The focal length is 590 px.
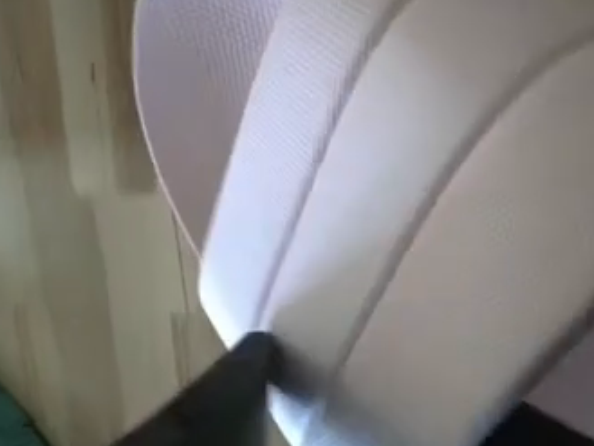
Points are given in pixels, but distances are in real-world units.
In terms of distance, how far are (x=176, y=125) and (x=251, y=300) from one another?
3.63 inches

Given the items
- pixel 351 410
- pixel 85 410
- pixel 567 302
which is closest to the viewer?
pixel 567 302

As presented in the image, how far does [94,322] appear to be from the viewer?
0.729ft

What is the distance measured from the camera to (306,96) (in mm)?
101

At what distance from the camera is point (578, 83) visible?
0.073 meters

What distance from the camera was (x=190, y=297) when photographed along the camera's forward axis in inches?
7.56

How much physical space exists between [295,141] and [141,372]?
5.58 inches

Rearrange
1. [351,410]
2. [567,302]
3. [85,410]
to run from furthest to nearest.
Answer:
[85,410], [351,410], [567,302]

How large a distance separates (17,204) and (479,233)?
0.214 meters

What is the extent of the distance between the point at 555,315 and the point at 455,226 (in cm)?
1.8

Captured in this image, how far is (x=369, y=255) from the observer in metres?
0.088

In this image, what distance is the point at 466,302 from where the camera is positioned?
0.246 ft

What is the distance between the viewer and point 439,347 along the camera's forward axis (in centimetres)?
7.7

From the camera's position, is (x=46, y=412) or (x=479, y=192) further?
(x=46, y=412)

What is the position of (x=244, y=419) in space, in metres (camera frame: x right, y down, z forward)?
(-0.006, 0.024, 0.070)

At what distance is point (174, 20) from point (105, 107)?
4.2cm

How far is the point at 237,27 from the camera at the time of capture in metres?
0.166

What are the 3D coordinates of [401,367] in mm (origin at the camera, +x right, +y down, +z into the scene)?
(15, 20, 81)

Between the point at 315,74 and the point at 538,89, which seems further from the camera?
the point at 315,74

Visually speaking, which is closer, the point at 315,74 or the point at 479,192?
the point at 479,192

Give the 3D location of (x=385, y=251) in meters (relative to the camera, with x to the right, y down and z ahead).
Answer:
(0.013, 0.004, 0.086)

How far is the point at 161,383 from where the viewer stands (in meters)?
0.207
